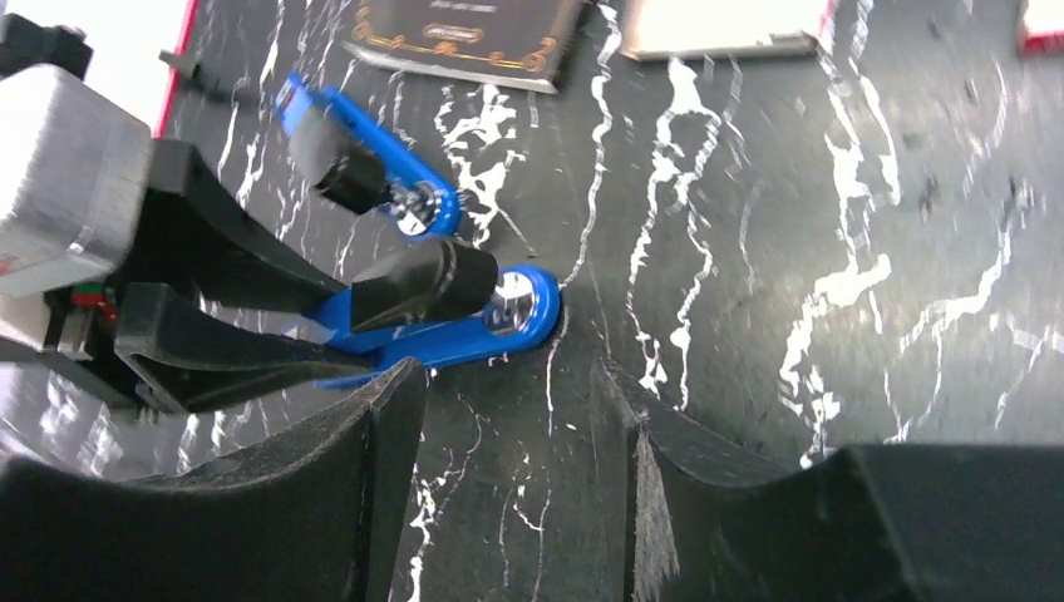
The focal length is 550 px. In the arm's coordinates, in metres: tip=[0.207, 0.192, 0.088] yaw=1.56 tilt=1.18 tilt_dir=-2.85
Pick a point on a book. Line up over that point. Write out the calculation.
Book: pixel (478, 40)
Going straight down, the gripper lands at: (624, 384)
Error right in the image ~ -0.064 m
Error up in the image ~ 0.170 m
Image right, in the arm's axes = (cos(yaw), sin(yaw)) = (cos(1.56), sin(1.56)) = (0.011, 1.000)
Image up, in the arm's axes = (-sin(yaw), cos(yaw)) = (-1.000, 0.011)
Move = error right * image right + error up * image up = -0.064 * (0.011, 1.000) + 0.170 * (-1.000, 0.011) = (-0.171, -0.062) m
Target = tip + move = (0.207, 0.192) + (-0.171, -0.062) = (0.036, 0.130) m
Distance to move = sqrt((-0.171)**2 + (-0.062)**2) = 0.182 m
Already lined up (within 0.02 m)? 0.182 >= 0.02, so no
